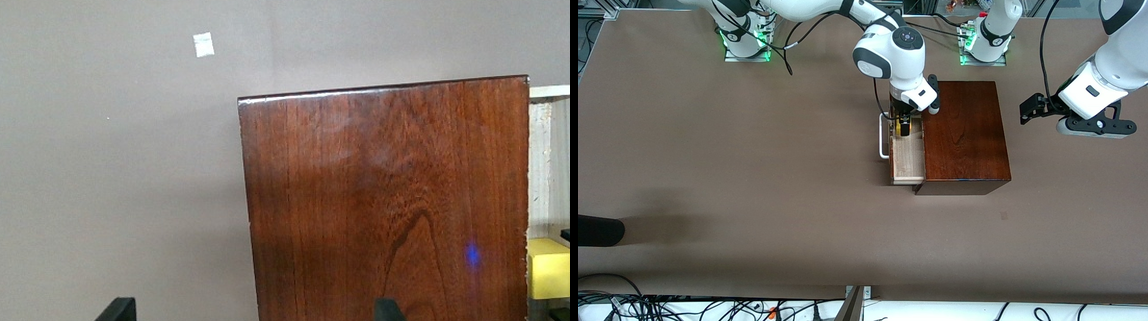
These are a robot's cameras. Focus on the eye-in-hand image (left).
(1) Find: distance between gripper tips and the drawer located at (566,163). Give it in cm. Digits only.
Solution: 41.6
